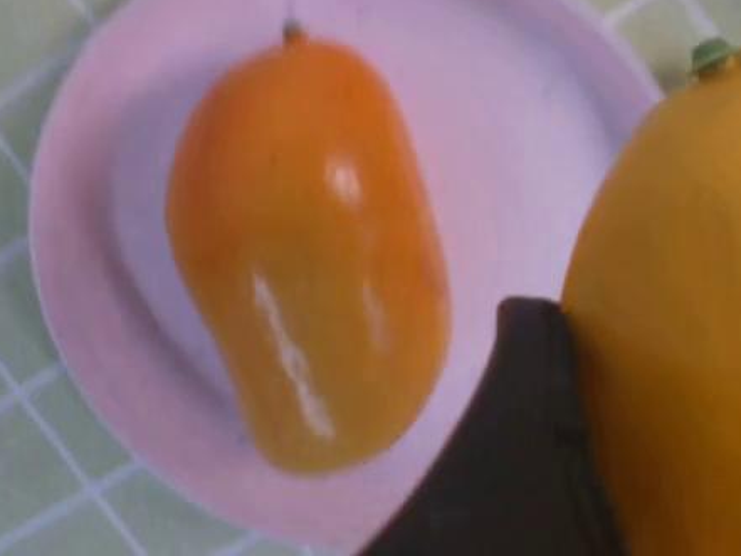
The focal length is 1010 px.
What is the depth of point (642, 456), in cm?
9.4
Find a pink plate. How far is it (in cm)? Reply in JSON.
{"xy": [521, 101], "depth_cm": 27.1}
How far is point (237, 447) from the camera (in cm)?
29.6
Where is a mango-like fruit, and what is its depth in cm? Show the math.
Position in the image: (308, 252)
Edge pixels: (237, 67), (396, 440)
Size in the image = sqrt((396 - 237)**2 + (440 - 67)**2) = 405 px
Actual size ~ 10.2 cm
Distance = focal length * actual size / size in the image = 1010 * 10.2 / 405 = 25.4 cm
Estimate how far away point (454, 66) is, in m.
0.273
